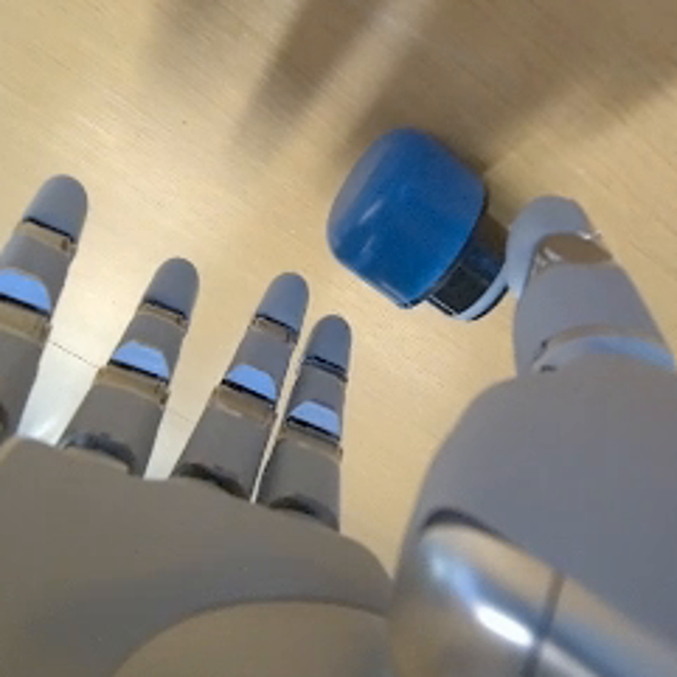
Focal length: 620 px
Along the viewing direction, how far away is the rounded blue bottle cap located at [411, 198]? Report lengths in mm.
Approx. 182 millimeters
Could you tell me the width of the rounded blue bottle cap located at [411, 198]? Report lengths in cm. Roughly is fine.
Approx. 4 centimeters
